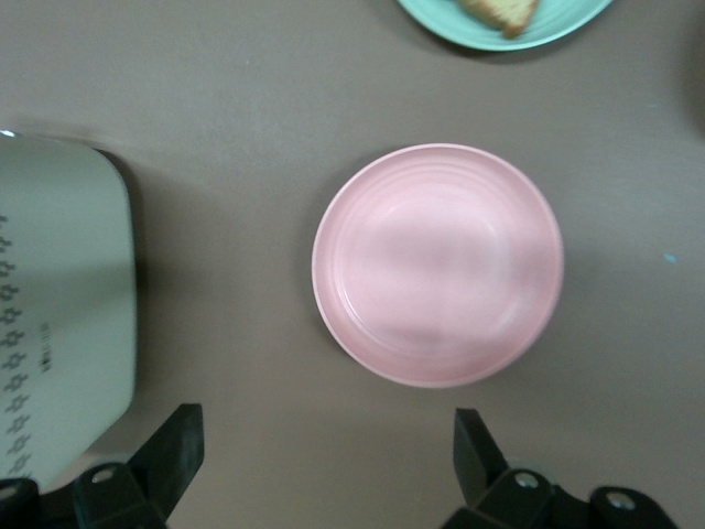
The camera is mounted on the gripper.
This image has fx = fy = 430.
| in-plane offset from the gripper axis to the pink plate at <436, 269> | right by 78 mm, up by 45 mm |
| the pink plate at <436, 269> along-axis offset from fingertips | 201 mm |
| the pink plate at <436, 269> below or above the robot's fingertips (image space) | above |
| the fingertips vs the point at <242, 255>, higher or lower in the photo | lower |
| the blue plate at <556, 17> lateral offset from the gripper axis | right by 156 mm |
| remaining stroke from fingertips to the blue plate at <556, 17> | 164 mm |
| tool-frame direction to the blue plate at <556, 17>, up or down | up |
